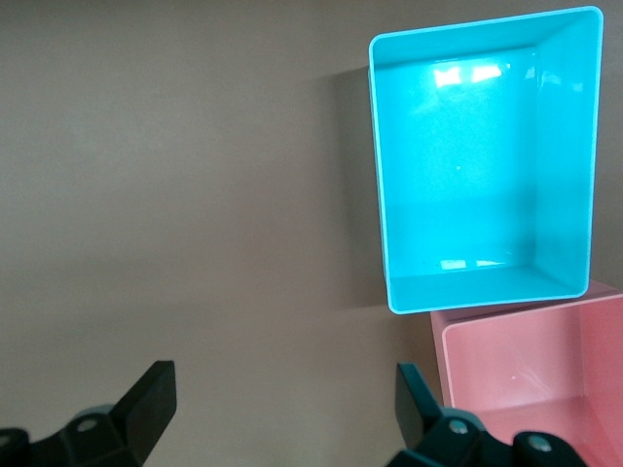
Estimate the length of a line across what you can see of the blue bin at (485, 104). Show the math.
Actual span ≈ 31.5 cm
Edges: (483, 21), (505, 303)
Span in pixels = √((505 − 483)² + (303 − 21)²) = 283 px
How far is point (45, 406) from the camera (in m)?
0.614
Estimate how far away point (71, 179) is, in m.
0.536
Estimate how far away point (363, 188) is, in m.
0.527
